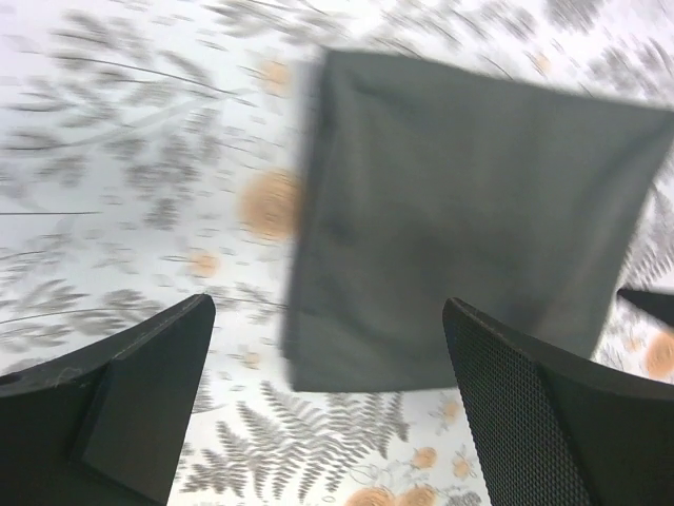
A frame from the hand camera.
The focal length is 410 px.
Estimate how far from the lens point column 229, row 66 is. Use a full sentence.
The camera sees point column 229, row 66 at a depth of 0.210m.
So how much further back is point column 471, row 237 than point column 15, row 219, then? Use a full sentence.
The distance from the camera to point column 471, row 237 minus the distance to point column 15, row 219 comes out to 0.074m.
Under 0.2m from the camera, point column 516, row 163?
No
